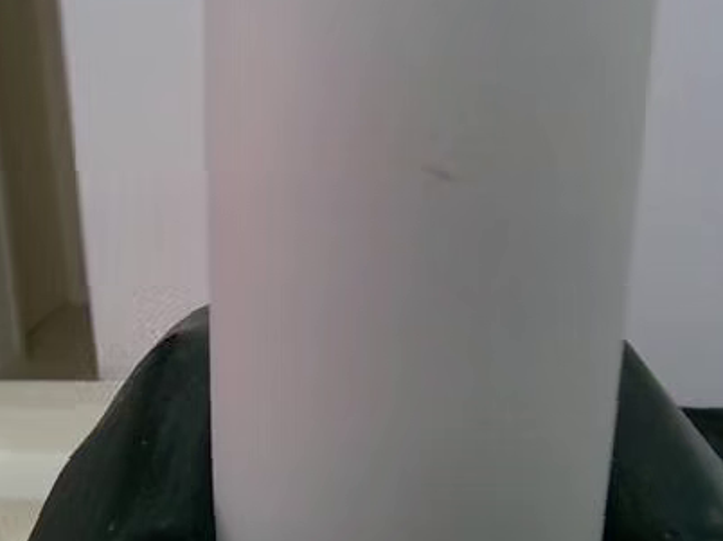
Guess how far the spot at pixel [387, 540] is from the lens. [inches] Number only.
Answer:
2.3
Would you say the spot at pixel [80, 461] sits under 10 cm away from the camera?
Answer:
Yes.
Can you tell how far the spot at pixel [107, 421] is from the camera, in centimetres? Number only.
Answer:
6.6
